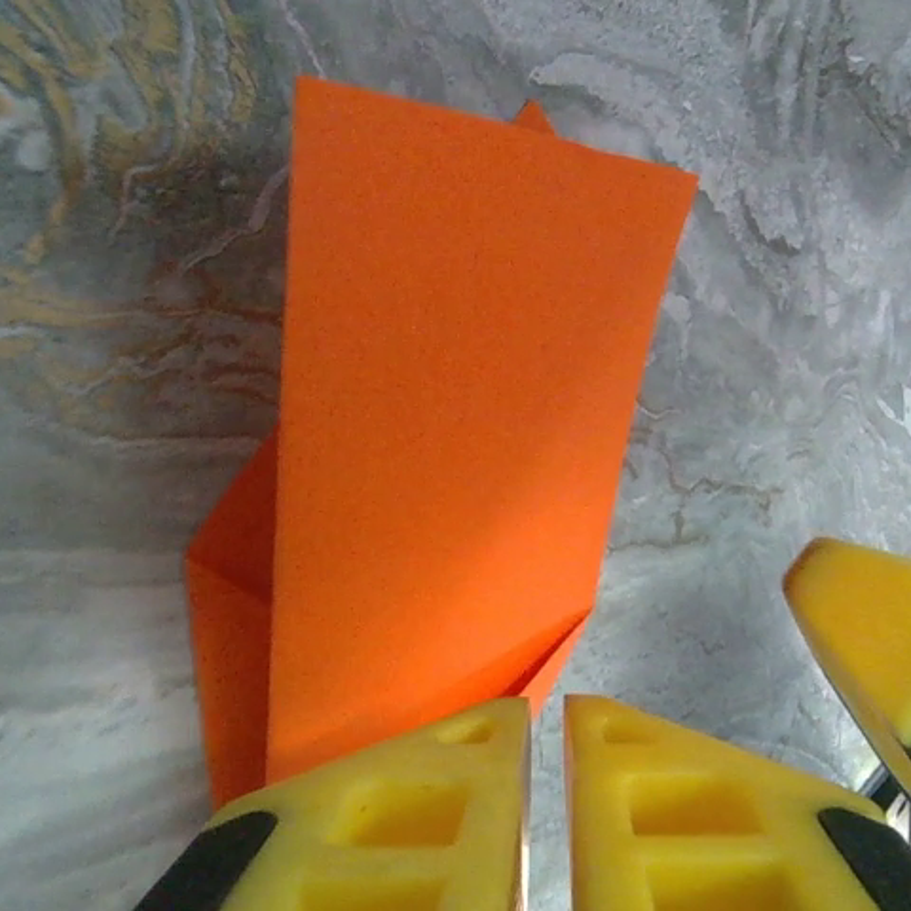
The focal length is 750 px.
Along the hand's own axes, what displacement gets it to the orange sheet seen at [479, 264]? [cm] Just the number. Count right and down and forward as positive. (-0.9, -5.2, 3.1)
